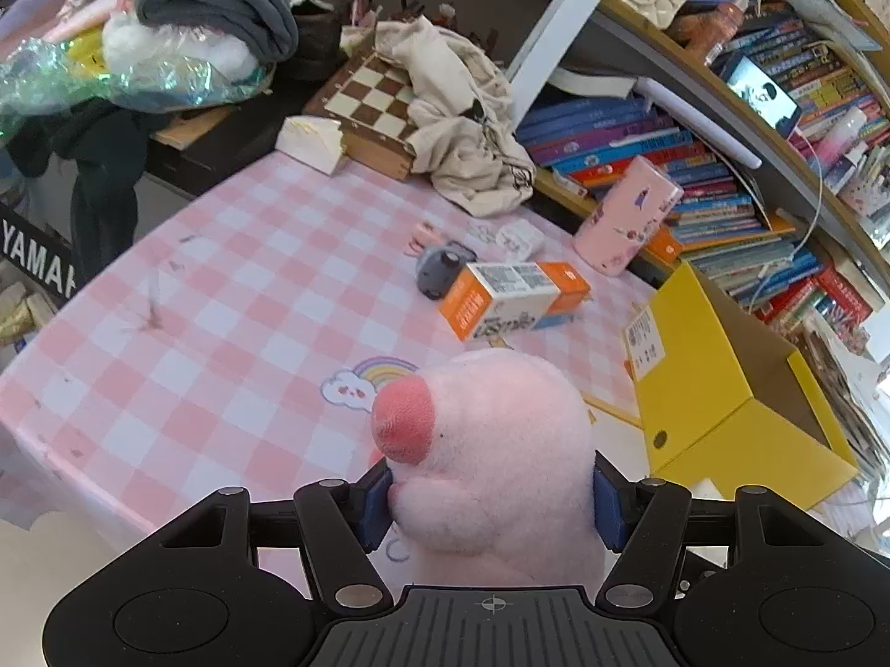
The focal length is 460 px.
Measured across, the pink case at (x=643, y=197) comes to 8.2 cm.
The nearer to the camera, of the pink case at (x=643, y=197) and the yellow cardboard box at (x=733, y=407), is the yellow cardboard box.
